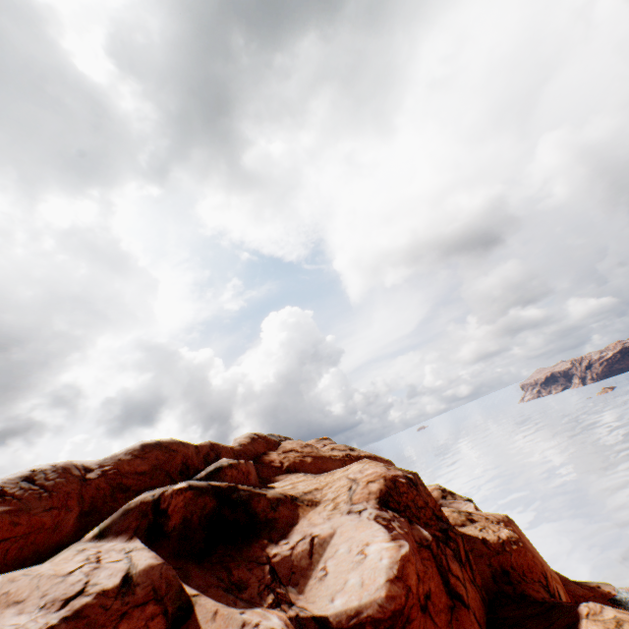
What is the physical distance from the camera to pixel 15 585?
40.3ft

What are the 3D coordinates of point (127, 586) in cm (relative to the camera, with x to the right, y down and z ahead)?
(-728, 1057, 1223)

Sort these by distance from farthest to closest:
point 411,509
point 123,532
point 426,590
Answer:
point 411,509 → point 123,532 → point 426,590

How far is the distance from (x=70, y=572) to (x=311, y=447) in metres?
25.9

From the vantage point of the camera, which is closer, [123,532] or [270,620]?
[270,620]

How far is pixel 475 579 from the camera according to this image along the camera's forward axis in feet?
61.6

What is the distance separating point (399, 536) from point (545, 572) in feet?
54.6

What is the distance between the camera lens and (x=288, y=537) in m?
17.5

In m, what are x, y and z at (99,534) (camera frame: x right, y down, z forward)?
(-11.34, 11.60, 16.61)

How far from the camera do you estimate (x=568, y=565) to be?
4397cm

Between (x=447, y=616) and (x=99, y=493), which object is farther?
(x=99, y=493)

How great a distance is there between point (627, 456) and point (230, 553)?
92059 millimetres

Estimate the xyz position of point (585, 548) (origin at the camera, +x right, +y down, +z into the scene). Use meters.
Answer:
(39.44, 34.14, 45.81)

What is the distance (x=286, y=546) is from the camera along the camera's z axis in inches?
655

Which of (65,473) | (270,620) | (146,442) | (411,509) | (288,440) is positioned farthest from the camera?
(288,440)

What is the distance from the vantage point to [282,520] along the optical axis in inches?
753

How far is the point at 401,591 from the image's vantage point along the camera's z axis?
12.6 metres

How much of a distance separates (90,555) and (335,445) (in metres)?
30.3

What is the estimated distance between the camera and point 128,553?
1440cm

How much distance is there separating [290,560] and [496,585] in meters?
14.9

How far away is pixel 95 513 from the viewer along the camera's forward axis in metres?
19.6

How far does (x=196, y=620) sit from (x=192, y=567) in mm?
3557

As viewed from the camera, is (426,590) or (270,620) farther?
(426,590)
